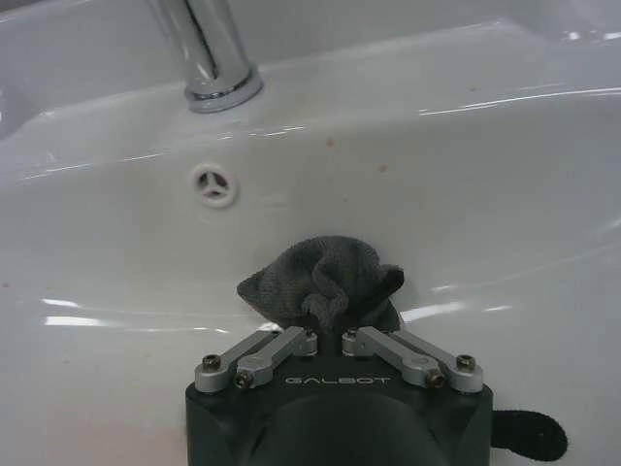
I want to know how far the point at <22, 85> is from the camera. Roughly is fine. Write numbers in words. Twenty-nine centimetres
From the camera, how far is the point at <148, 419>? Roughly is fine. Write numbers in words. Twenty-four centimetres
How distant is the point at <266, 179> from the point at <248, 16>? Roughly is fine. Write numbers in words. Eleven centimetres
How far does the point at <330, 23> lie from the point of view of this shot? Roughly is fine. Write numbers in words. Twenty-four centimetres
